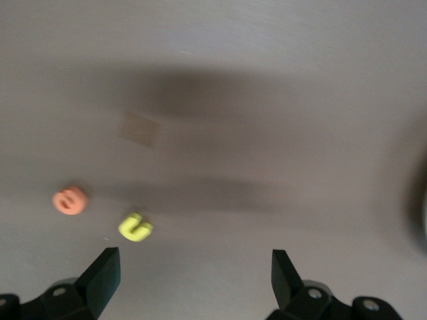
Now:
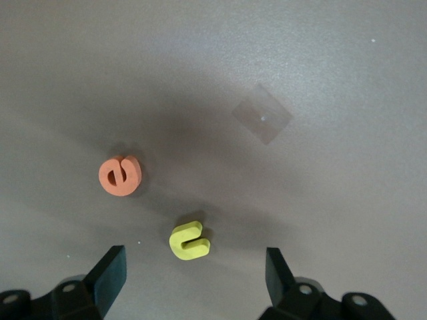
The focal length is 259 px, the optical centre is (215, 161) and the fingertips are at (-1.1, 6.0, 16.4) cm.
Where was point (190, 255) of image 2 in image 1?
[138, 237]
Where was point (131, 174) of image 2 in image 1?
[75, 198]
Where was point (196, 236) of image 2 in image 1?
[137, 223]
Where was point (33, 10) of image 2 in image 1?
out of view
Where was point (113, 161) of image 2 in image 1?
[59, 194]
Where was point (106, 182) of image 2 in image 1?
[62, 208]
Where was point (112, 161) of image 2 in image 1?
[58, 194]
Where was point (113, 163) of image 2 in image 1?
[59, 195]
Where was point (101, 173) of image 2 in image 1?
[56, 204]
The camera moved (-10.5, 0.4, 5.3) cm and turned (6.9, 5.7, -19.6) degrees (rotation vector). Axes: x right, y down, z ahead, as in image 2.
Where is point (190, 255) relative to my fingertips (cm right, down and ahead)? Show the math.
In image 1: (138, 237)
Lens distortion: small
Corrected for the turn = (138, 237) rotated by (-6.9, -5.7, 19.6) degrees = (77, 238)
Shift in x = 77 − 190 = -113 px
Pixels from centre = 77 − 215 = -138 px
Depth = (focal length × move right − pixels from centre × move ahead) / shift = (259 × (-10.5) − (-138) × 5.3) / (-113) = (-2719.5 − (-731.4)) / (-113) = -1988.1 / (-113) = 17.6 cm
Right of the camera = (x − centre x) × depth / focal length = (190 − 215) × 17.6 / 259 = -1.7 cm
Down from the camera = (y − centre y) × depth / focal length = (255 − 161) × 17.6 / 259 = 6.4 cm
Offset = (right, down, depth) − fingertips = (-1.7, 6.4, 17.6) − (-1.1, 6.0, 16.4) = (-0.6, 0.4, 1.2) cm
Would closing now pinch that exact spot? maybe
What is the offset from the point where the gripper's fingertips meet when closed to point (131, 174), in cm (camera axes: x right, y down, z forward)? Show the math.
In image 1: (75, 198)
Lens distortion: small
Corrected for the turn = (75, 198) rotated by (-6.9, -5.7, 19.6) degrees = (28, 175)
Shift in x = 28 − 131 = -103 px
Pixels from centre = 28 − 215 = -187 px
Depth = (focal length × move right − pixels from centre × move ahead) / shift = (259 × (-10.5) − (-187) × 5.3) / (-103) = (-2719.5 − (-991.1)) / (-103) = -1728.4 / (-103) = 16.8 cm
Right of the camera = (x − centre x) × depth / focal length = (131 − 215) × 16.8 / 259 = -5.4 cm
Down from the camera = (y − centre y) × depth / focal length = (174 − 161) × 16.8 / 259 = 0.8 cm
Offset = (right, down, depth) − fingertips = (-5.4, 0.8, 16.8) − (-1.1, 6.0, 16.4) = (-4.3, -5.2, 0.4) cm
Would closing now pinch that exact spot? no
